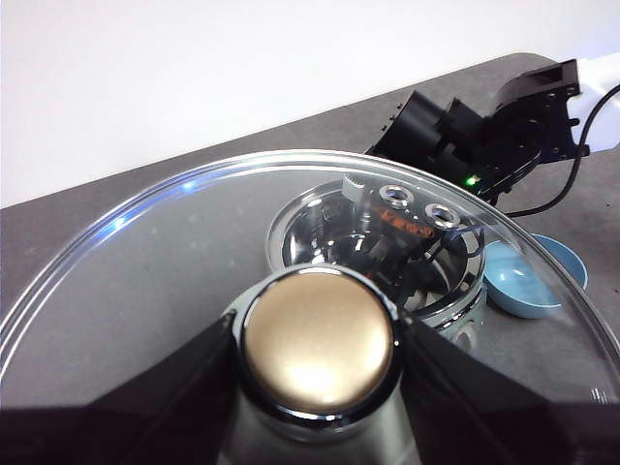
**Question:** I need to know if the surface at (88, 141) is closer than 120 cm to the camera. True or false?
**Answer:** true

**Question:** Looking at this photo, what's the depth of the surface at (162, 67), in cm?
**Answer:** 77.7 cm

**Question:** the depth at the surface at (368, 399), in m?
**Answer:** 0.097 m

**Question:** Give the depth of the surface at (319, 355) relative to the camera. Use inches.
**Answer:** 4.0 in

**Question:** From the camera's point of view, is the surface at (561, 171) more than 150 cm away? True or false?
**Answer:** false

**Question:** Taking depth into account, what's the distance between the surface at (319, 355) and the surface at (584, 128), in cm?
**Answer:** 34.1 cm

